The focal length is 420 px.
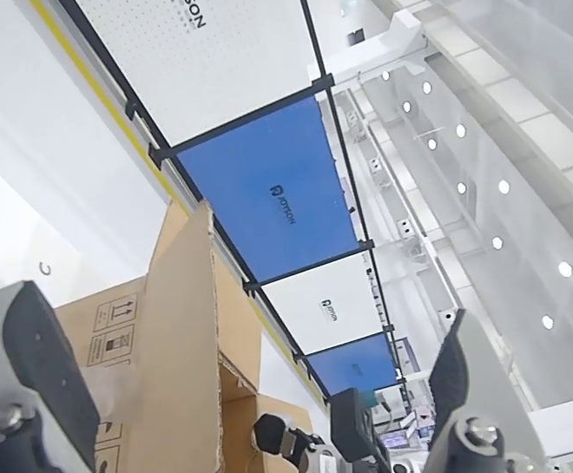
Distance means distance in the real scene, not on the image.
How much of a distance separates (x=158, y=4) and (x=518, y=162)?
6046 mm

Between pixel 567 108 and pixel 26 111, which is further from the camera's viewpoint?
pixel 567 108

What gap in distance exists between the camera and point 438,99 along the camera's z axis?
7844 millimetres

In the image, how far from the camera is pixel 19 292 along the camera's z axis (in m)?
0.091

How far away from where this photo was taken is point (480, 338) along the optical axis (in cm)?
11.0

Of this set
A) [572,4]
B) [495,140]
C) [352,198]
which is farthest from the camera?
[495,140]

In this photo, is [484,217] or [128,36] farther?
[484,217]

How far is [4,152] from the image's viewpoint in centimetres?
139.8

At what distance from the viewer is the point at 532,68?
6.497 metres

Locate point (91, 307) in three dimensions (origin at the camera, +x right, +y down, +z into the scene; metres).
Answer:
(-0.205, 0.073, 0.416)

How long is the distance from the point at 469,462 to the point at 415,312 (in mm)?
7235

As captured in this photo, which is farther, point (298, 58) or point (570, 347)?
point (570, 347)

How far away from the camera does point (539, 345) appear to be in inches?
262.32

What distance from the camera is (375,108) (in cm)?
864.0

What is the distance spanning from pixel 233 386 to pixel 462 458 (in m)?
0.542

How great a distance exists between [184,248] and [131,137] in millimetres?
2367

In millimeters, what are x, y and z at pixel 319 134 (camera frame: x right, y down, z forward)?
(217, -664, 2876)

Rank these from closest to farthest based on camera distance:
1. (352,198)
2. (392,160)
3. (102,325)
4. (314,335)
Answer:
(102,325)
(352,198)
(314,335)
(392,160)

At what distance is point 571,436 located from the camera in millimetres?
4584

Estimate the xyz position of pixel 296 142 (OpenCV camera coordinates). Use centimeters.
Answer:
(6.5, -62.0, 288.9)

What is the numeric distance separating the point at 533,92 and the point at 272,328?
5.411 meters

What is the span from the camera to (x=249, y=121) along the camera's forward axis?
2726 mm

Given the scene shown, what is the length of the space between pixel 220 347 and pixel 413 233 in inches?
291.53
